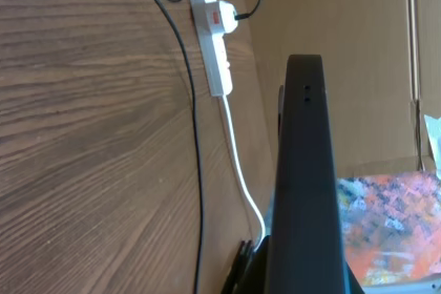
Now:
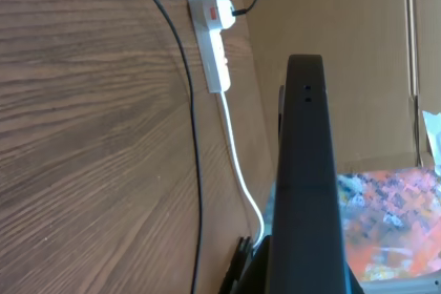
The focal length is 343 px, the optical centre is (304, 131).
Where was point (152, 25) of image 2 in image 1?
[155, 29]
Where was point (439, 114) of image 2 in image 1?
[440, 119]
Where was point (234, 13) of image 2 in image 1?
[237, 17]
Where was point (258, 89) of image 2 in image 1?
[260, 93]
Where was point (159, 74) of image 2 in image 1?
[161, 77]
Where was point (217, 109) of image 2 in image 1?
[219, 113]
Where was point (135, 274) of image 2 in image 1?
[137, 278]
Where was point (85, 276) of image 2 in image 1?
[87, 280]
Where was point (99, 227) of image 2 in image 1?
[101, 230]
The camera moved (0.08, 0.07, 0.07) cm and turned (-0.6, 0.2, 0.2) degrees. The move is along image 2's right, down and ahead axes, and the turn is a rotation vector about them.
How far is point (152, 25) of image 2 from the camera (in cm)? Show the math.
Same point in image 1: (155, 29)
Lens distortion: small
With the camera's turn undone = (155, 29) rotated by (0.6, -0.2, -0.2) degrees = (153, 25)
Shift in x = 153 - 152 = 1 px, too small to triangulate
Depth ≈ 41.1 cm
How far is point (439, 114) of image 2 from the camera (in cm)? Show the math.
Same point in image 1: (440, 119)
Lens distortion: small
With the camera's turn undone = (440, 119) rotated by (0.6, -0.2, -0.2) degrees = (439, 115)
Shift in y = 115 - 114 = 1 px, too small to triangulate
Depth ≈ 97.8 cm
